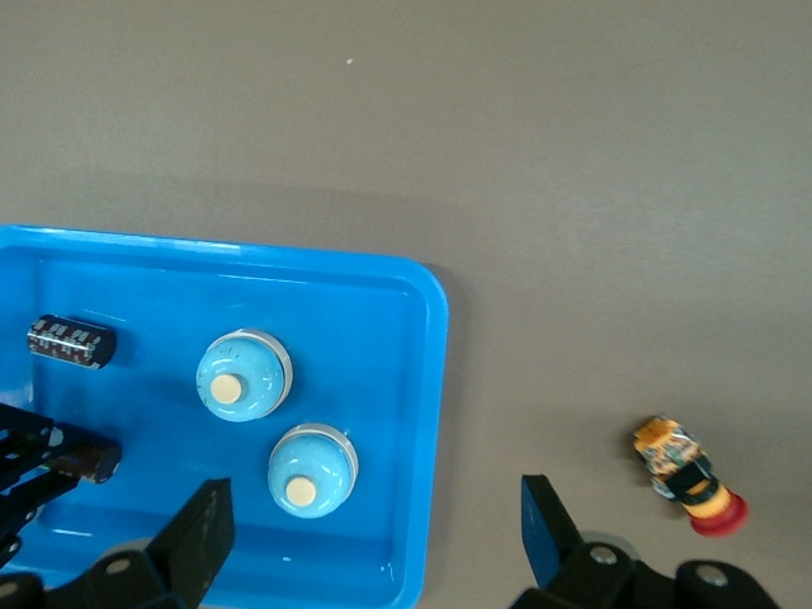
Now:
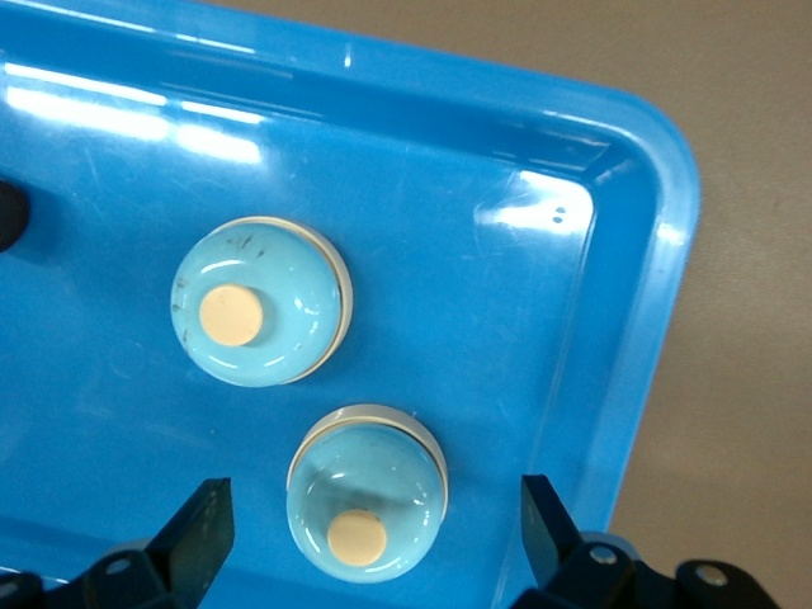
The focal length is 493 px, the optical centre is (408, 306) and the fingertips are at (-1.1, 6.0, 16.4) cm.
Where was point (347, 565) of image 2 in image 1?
[297, 505]
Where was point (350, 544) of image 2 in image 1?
[298, 495]
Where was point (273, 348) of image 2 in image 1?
[250, 400]
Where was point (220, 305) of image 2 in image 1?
[220, 384]
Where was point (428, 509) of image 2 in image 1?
[341, 475]
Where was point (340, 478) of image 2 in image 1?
[291, 463]
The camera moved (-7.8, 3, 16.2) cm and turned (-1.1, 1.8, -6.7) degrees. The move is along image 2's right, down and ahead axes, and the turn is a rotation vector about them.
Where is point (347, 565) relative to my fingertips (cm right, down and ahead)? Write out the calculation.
In image 1: (297, 505)
Lens distortion: small
Corrected for the turn = (297, 505) rotated by (1.1, -1.8, 6.7) degrees = (259, 481)
Parallax in x = 259 − 347 = -88 px
Pixels from centre = 259 − 408 = -149 px
Depth = (focal length × move right − pixels from centre × move ahead) / parallax = (493 × (-7.8) − (-149) × 16.2) / (-88) = (-3845.4 − (-2413.8)) / (-88) = -1431.6 / (-88) = 16.3 cm
Right of the camera = (x − centre x) × depth / focal length = (347 − 408) × 16.3 / 493 = -2.0 cm
Down from the camera = (y − centre y) × depth / focal length = (565 − 306) × 16.3 / 493 = 8.6 cm
Offset = (right, down, depth) − fingertips = (-2.0, 8.6, 16.3) − (-1.1, 6.0, 16.4) = (-0.9, 2.6, -0.1) cm
Would closing now pinch that exact spot? no
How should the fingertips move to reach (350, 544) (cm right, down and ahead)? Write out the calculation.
In image 1: (298, 495)
Lens distortion: small
Corrected for the turn = (298, 495) rotated by (1.1, -1.8, 6.7) degrees = (262, 471)
Parallax in x = 262 − 350 = -88 px
Pixels from centre = 262 − 408 = -146 px
Depth = (focal length × move right − pixels from centre × move ahead) / parallax = (493 × (-7.8) − (-146) × 16.2) / (-88) = (-3845.4 − (-2365.2)) / (-88) = -1480.2 / (-88) = 16.8 cm
Right of the camera = (x − centre x) × depth / focal length = (350 − 408) × 16.8 / 493 = -2.0 cm
Down from the camera = (y − centre y) × depth / focal length = (544 − 306) × 16.8 / 493 = 8.1 cm
Offset = (right, down, depth) − fingertips = (-2.0, 8.1, 16.8) − (-1.1, 6.0, 16.4) = (-0.9, 2.1, 0.4) cm
Would closing now pinch that exact spot? no
